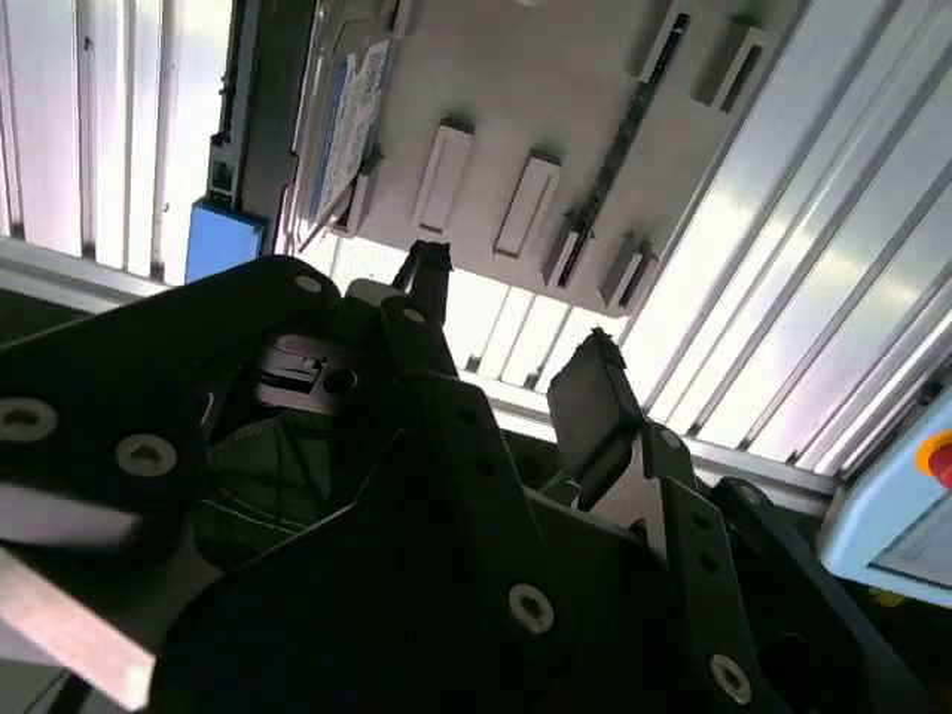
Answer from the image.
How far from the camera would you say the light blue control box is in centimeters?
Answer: 40 cm
